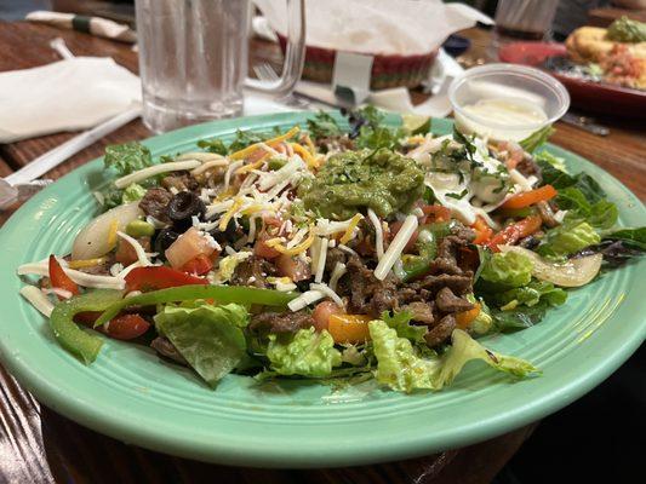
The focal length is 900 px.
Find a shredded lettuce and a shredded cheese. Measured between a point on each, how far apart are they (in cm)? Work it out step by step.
Shredded lettuce: at (433, 368), depth ≈ 31.1 cm
Shredded cheese: at (155, 171), depth ≈ 39.1 cm
Gap across the image ≈ 13.3 cm
Depth gap = 39.1 − 31.1 = 8.0 cm
Straight-line distance = √(gap across the image² + depth gap²) = √(13.3² + 8.0²) = 15.5 cm
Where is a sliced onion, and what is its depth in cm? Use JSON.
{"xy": [561, 270], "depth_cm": 36.4}
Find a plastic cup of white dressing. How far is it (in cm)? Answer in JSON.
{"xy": [507, 101], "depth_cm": 51.8}
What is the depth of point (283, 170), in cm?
37.7
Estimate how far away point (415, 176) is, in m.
0.362
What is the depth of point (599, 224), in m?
0.396
